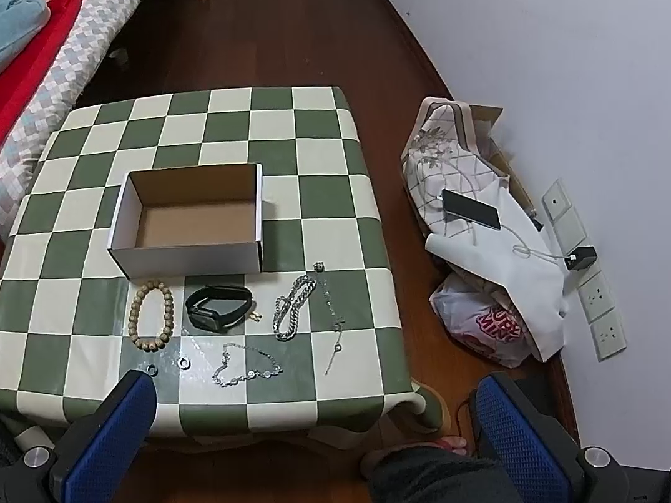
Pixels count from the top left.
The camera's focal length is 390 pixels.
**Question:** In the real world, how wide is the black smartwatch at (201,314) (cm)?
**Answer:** 7.6 centimetres

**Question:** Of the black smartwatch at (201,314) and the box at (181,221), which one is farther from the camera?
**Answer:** The box

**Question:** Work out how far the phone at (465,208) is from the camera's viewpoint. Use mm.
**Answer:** 874 millimetres

